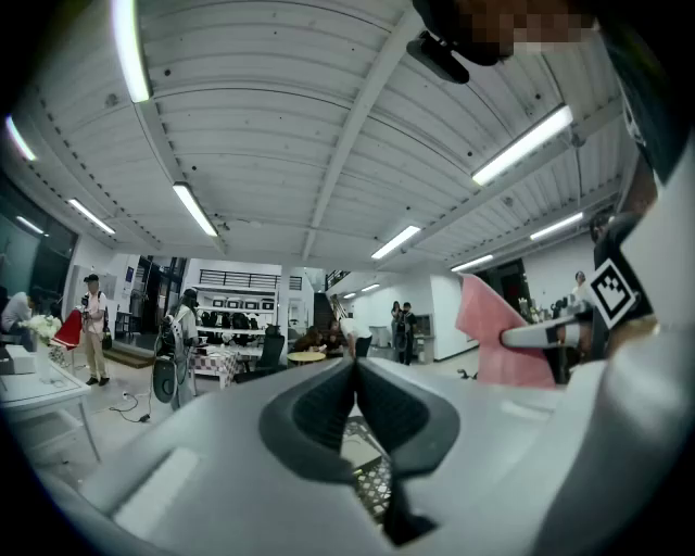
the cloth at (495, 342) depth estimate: 0.176 m
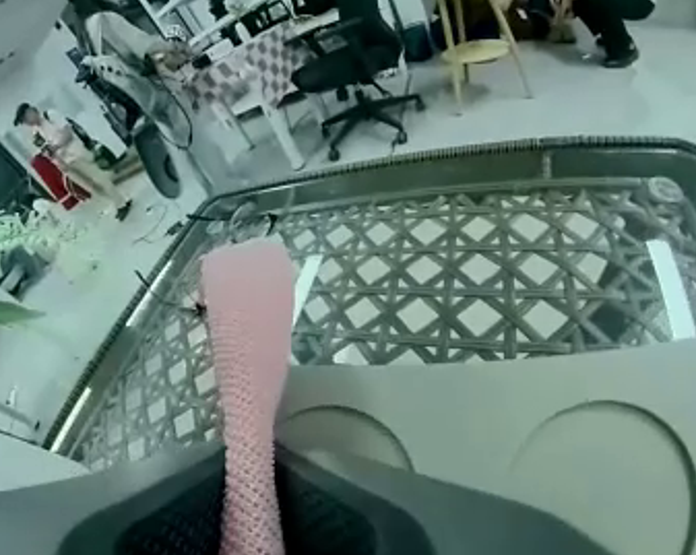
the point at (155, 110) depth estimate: 1.304 m
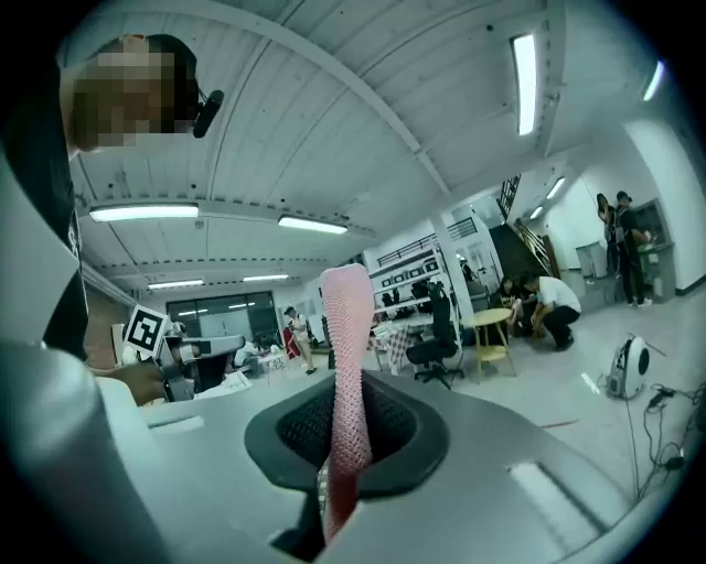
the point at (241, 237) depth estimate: 2.556 m
